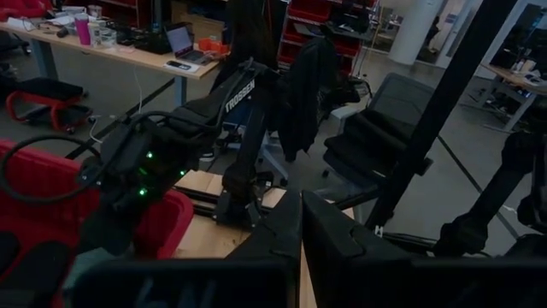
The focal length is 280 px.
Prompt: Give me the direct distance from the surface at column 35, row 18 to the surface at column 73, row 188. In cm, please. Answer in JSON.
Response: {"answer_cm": 220.3}

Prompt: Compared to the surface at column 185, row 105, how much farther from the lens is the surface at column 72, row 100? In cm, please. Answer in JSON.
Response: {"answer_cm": 168.5}

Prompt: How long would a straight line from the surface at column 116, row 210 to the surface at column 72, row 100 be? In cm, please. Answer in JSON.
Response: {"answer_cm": 229.7}

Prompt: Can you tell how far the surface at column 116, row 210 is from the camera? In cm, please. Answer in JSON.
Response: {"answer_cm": 35.0}

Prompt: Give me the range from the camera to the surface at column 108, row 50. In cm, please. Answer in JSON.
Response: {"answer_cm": 182.6}

